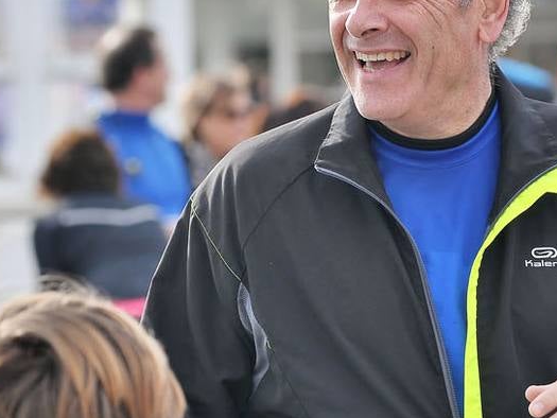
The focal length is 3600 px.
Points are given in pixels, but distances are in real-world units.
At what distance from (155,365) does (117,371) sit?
10cm

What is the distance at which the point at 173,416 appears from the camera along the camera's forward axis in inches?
158

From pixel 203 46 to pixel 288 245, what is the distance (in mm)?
62293

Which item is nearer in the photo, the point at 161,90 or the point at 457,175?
the point at 457,175

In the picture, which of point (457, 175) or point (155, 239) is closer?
point (457, 175)

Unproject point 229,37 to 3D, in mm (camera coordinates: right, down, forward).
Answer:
(-906, -3184, 66987)

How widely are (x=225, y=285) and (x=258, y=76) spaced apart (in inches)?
605

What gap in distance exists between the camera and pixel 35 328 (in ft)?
12.8

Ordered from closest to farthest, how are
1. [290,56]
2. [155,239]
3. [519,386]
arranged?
[519,386], [155,239], [290,56]

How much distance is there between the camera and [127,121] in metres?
12.8

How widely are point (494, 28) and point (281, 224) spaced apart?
1.57 ft

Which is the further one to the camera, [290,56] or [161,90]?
[290,56]

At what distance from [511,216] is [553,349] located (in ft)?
0.65

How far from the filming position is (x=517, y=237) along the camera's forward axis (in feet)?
16.5

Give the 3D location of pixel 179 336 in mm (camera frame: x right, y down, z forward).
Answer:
(-143, 186, 5238)

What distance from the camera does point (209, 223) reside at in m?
5.23

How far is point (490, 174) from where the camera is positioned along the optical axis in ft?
17.2

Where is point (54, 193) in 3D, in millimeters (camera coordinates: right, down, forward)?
(-709, -49, 11424)

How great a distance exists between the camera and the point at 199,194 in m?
5.32

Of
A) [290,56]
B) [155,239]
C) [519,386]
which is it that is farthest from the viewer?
[290,56]

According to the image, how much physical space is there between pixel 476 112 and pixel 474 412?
55 centimetres

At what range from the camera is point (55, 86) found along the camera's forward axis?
2252cm

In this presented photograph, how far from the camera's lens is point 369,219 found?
16.6 ft
